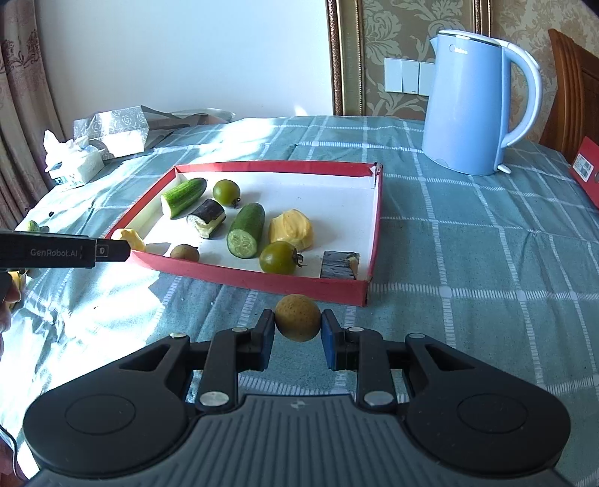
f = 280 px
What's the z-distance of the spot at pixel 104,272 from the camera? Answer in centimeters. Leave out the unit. 29
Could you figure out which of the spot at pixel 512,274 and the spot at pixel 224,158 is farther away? spot at pixel 224,158
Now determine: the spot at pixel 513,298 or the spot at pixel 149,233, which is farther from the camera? spot at pixel 149,233
